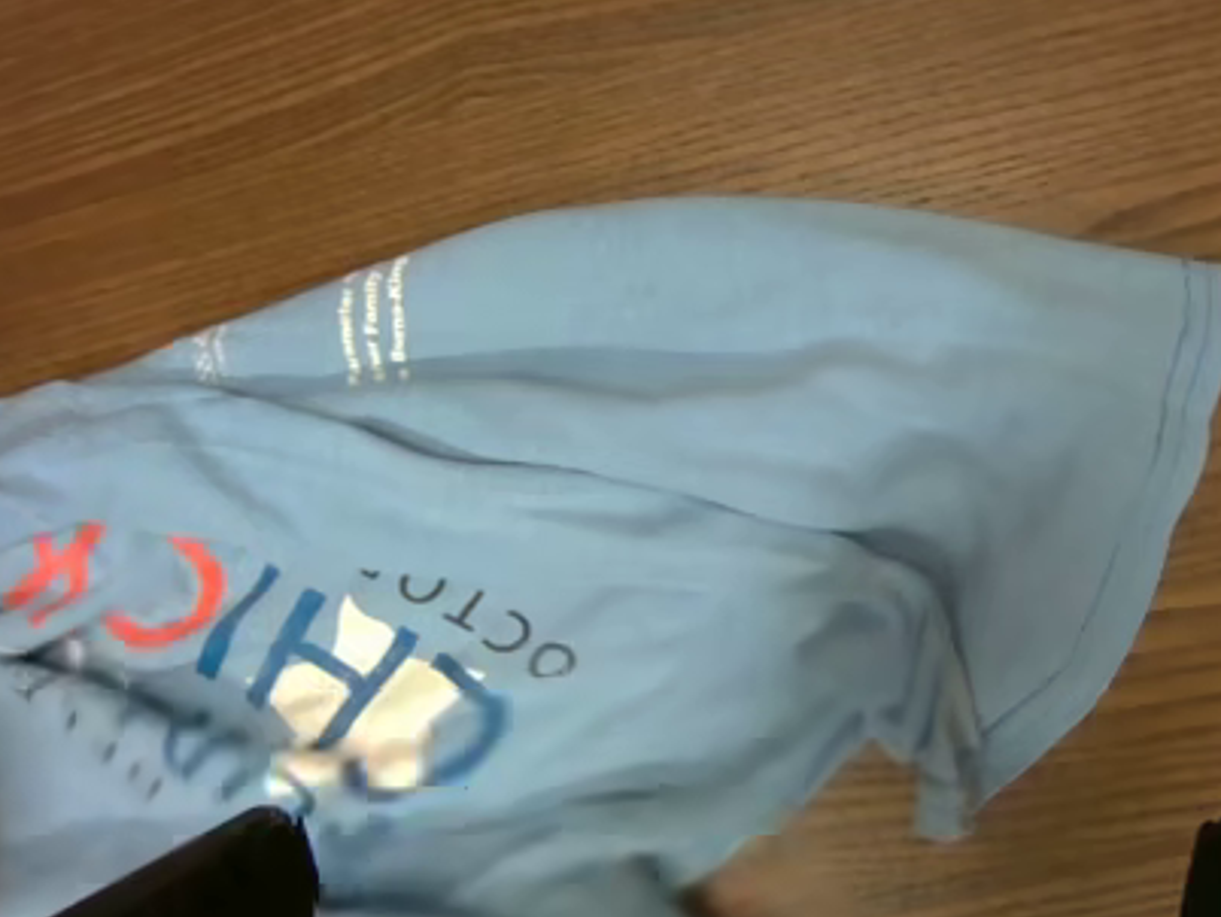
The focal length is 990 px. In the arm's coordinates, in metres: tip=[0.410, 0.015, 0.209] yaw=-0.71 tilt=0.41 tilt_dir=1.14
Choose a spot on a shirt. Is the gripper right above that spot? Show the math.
Shirt: pixel (694, 481)
Where the gripper would land: (831, 594)
Error right in the picture ≈ -0.043 m
Error up in the picture ≈ 0.034 m
Picture right, in the arm's axes = (cos(yaw), sin(yaw)) = (cos(-0.71), sin(-0.71)) = (0.758, -0.652)
Picture up, in the arm's axes = (-sin(yaw), cos(yaw)) = (0.652, 0.758)
Move = error right × picture right + error up × picture up = -0.043 × (0.758, -0.652) + 0.034 × (0.652, 0.758) = (-0.010, 0.054) m
Target = tip + move = (0.410, 0.015) + (-0.010, 0.054) = (0.400, 0.069) m
Length of the move = √((-0.010)² + 0.054²) = 0.055 m
Lined up (within 0.02 m)? 0.055 ≥ 0.02, so no
